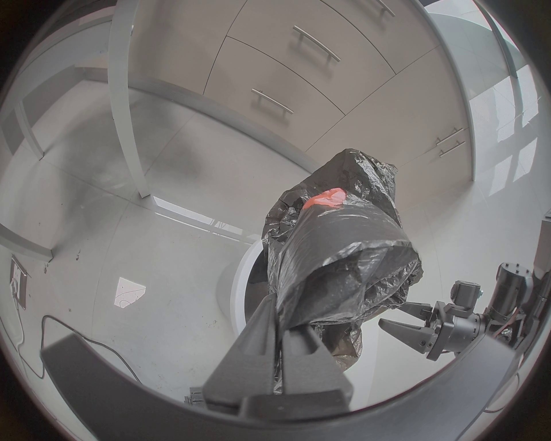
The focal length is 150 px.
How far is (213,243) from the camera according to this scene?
0.391 m

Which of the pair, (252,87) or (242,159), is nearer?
(252,87)

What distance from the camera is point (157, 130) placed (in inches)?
14.78

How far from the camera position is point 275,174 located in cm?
61.3

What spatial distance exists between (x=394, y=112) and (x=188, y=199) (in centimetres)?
73.5

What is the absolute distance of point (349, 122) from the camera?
0.437m

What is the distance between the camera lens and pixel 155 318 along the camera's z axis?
244 millimetres

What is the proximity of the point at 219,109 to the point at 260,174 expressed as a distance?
1.019ft

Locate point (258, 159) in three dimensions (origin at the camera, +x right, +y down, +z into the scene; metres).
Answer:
(-0.070, -0.256, 0.586)

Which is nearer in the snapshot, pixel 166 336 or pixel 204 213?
pixel 166 336

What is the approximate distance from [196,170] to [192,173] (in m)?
0.018

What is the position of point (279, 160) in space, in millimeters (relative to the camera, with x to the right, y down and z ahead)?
(18, -278, 657)

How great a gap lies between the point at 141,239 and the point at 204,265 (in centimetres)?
17.7

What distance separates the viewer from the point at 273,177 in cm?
60.0

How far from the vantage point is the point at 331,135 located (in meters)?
0.506

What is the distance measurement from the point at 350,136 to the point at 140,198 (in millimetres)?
732

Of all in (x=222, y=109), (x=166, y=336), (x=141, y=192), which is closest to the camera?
(x=166, y=336)

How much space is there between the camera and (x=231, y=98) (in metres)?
0.413

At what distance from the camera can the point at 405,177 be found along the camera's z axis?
0.582 metres

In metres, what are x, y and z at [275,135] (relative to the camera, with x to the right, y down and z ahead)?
(-0.001, -0.365, 0.573)

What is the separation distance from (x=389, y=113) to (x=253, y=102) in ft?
1.562

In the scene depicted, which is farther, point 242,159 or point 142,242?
point 242,159

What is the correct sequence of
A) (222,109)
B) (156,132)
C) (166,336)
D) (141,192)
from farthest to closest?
1. (222,109)
2. (156,132)
3. (141,192)
4. (166,336)
